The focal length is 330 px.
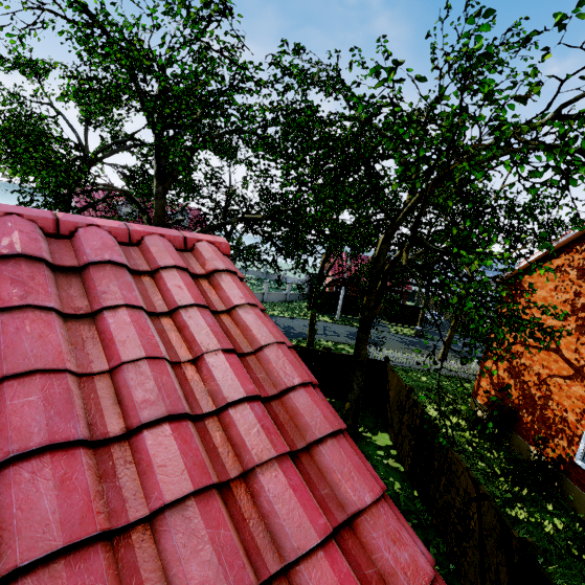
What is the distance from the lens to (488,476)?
12.1 meters

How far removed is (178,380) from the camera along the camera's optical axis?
2.19 meters

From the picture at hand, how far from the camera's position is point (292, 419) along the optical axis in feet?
7.98

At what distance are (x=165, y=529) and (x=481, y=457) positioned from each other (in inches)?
608

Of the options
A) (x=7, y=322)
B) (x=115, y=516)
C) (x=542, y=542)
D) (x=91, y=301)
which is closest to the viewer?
(x=115, y=516)

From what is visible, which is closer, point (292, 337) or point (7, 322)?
point (7, 322)

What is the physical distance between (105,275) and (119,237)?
0.70 metres

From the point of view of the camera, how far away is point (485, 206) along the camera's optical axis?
41.8ft

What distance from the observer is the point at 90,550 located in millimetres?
1306

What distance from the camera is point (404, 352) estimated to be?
92.3 feet

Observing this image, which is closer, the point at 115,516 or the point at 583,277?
the point at 115,516

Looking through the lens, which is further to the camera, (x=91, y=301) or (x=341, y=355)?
(x=341, y=355)

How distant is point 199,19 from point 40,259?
26.1 feet

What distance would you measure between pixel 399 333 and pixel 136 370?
35093 millimetres

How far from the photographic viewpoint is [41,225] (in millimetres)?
2658

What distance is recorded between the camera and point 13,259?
221cm

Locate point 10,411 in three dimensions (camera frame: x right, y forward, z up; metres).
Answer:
(-1.31, 1.51, -0.56)

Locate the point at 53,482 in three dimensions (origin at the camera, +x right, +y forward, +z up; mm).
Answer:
(-1017, 1378, -813)

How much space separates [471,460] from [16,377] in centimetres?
1508

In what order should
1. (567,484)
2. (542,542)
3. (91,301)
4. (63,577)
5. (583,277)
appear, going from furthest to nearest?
(583,277) > (567,484) > (542,542) > (91,301) > (63,577)

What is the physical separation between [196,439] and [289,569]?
0.82 m

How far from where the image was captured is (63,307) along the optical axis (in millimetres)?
2198

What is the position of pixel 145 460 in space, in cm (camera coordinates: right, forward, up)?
(-75, 168, -87)
